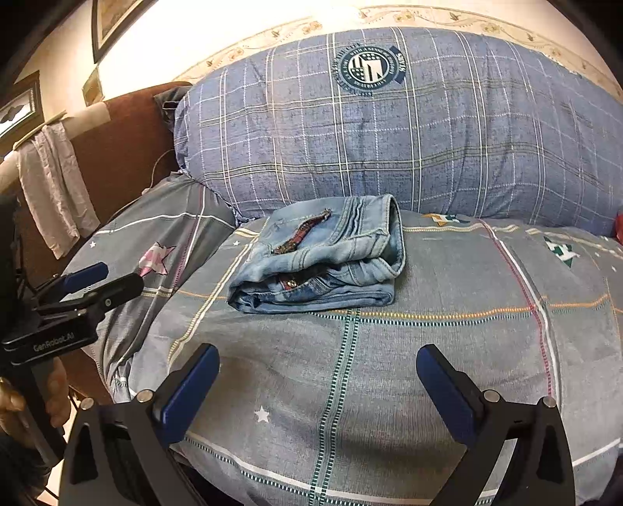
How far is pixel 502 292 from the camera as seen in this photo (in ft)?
0.764

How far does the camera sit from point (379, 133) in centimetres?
41.3

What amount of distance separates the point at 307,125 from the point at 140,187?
0.561 m

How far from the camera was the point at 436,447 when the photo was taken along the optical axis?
0.142 m

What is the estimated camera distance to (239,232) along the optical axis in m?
0.526

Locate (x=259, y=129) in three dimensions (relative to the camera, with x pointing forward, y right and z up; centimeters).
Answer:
(47.9, -13.0, 33.9)

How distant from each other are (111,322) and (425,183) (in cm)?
63.8

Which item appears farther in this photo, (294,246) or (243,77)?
(243,77)

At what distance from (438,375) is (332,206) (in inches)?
12.56

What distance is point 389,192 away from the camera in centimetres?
46.1

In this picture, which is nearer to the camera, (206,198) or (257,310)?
(257,310)

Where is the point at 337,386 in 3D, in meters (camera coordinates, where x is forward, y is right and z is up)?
(0.210, 0.022, -0.108)

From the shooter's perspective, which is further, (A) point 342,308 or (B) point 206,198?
(B) point 206,198

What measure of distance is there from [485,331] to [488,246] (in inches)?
6.75

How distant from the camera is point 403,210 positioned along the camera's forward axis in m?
0.472

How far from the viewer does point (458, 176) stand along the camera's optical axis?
1.286 feet

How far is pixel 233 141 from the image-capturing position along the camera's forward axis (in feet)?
1.680

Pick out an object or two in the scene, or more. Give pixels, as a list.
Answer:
- pale cloth (54, 187)
